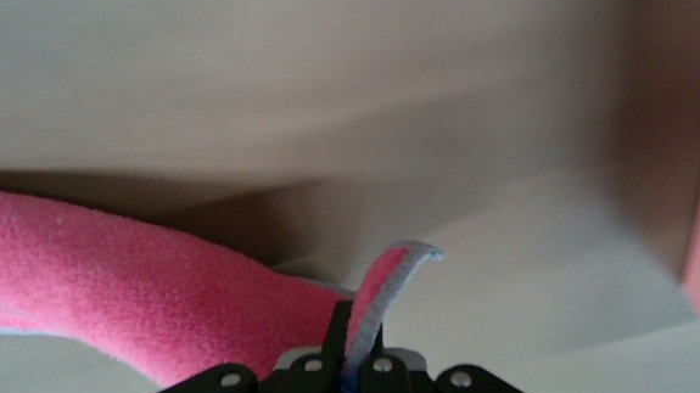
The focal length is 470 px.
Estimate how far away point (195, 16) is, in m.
0.170
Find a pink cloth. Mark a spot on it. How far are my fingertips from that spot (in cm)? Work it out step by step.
Where the fingertips would meet: at (361, 330), depth: about 16.4 cm
Pink cloth: at (172, 303), depth: about 17.0 cm
Ahead = object depth - fingertip depth = 17.0 - 16.4 = 0.6 cm
Right of the fingertips: about -6.9 cm
Down from the fingertips: about -0.7 cm
Total distance = sqrt(ahead^2 + right^2 + down^2) = sqrt(0.6^2 + (-6.9)^2 + (-0.7)^2) = 7.0 cm
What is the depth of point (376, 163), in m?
0.218
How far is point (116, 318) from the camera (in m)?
0.170
